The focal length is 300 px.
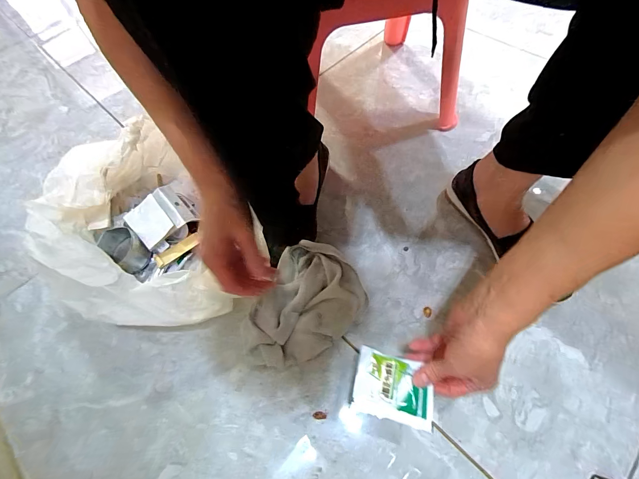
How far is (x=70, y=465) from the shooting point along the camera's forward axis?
38.6cm

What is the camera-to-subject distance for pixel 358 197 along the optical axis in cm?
55.8

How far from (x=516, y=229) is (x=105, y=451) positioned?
0.648m

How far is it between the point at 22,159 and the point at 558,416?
1.065m

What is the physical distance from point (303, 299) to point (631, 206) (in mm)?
347

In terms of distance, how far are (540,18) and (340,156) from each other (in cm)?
69.3

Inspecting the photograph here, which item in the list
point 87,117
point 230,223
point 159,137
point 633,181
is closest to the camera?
point 633,181

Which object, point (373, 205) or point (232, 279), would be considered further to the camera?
point (373, 205)

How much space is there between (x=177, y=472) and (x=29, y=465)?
19.5 centimetres

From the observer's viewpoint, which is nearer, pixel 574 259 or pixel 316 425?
pixel 574 259

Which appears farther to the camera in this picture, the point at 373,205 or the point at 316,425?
the point at 373,205

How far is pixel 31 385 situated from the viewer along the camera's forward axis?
0.439 meters

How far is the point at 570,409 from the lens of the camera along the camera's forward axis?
38.6 cm

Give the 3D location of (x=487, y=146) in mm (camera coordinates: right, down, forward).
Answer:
(336, -187, 599)

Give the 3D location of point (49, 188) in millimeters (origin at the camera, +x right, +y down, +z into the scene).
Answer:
(-441, -83, 489)

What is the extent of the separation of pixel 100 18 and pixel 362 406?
0.482 meters

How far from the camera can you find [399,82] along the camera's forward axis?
69.9 centimetres

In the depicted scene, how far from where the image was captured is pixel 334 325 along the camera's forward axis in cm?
42.5

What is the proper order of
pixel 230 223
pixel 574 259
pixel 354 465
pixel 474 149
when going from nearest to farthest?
pixel 574 259 → pixel 230 223 → pixel 354 465 → pixel 474 149

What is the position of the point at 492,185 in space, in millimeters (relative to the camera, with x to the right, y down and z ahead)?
(250, -78, 433)

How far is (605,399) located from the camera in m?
0.390

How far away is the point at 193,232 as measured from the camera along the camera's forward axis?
0.518 m

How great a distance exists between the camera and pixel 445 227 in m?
0.516
